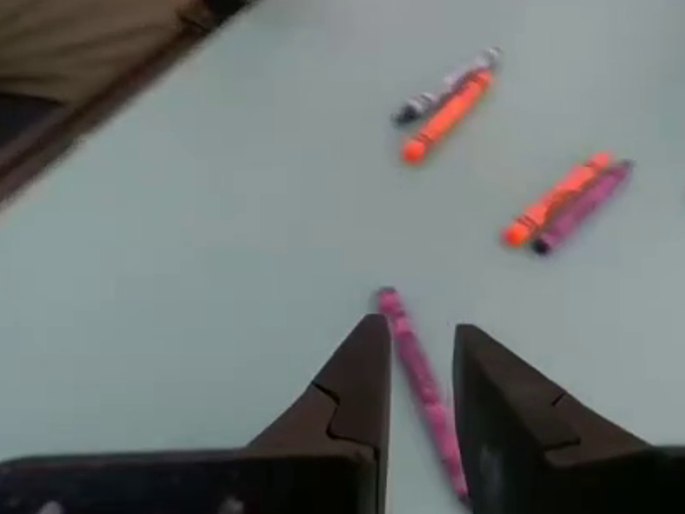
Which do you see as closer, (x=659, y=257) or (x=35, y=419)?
(x=35, y=419)

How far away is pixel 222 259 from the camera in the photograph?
197 millimetres

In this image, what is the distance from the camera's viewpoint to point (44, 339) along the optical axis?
0.566 feet

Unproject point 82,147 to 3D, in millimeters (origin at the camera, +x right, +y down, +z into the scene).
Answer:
(-99, -42, 213)

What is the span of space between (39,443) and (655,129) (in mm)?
333

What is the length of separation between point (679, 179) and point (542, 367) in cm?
16.1

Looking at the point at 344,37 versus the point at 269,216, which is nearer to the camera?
the point at 269,216

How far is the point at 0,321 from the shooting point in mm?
173

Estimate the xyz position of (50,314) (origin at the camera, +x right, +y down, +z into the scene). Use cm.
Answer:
(-9.2, 1.8, 17.7)

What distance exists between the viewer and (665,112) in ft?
1.030

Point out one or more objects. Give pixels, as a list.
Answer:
- thin purple-pink wax crayon (394, 312)

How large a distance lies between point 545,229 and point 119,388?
0.616 ft

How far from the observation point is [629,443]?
6.0cm

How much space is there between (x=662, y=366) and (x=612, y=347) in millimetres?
23

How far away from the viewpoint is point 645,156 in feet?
0.950

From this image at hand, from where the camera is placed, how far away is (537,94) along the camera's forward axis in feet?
0.989

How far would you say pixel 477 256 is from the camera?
0.755 ft
